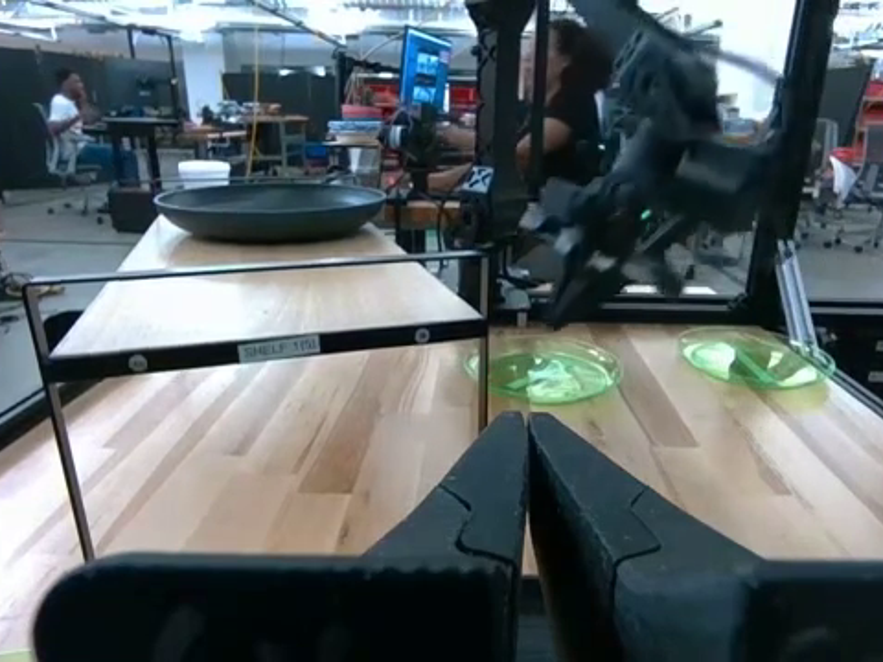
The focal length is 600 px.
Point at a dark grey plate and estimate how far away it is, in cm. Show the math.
Pixel: (335, 217)
Endpoints: (159, 212), (378, 212)
Apparent span = 378 − 159 = 219 px
True span ≈ 16.3 cm
Distance = focal length × true span / apparent span = 600 × 16.3 / 219 = 44.7 cm
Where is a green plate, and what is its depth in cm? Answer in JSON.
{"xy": [749, 357], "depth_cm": 64.8}
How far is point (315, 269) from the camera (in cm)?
39.9
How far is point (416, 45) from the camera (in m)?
2.914
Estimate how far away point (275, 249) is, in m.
0.432
